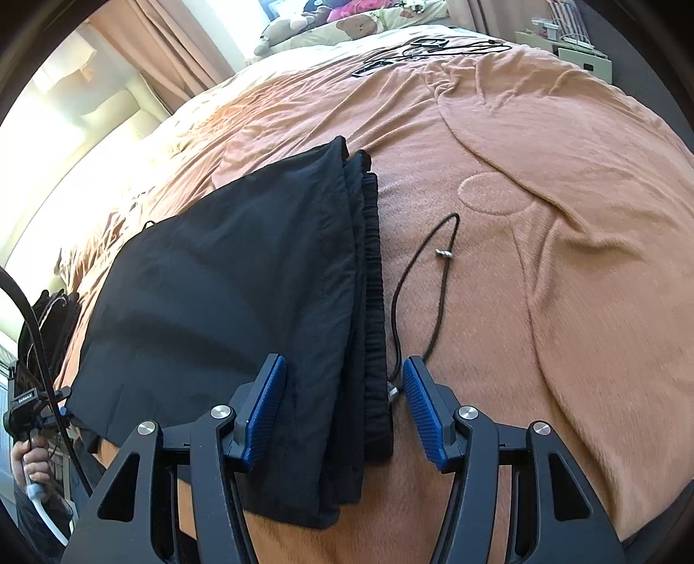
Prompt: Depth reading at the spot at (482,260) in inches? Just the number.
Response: 6.2

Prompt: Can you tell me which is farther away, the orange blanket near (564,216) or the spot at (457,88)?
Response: spot at (457,88)

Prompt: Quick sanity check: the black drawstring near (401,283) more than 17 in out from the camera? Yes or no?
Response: no

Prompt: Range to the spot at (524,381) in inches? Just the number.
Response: 4.4

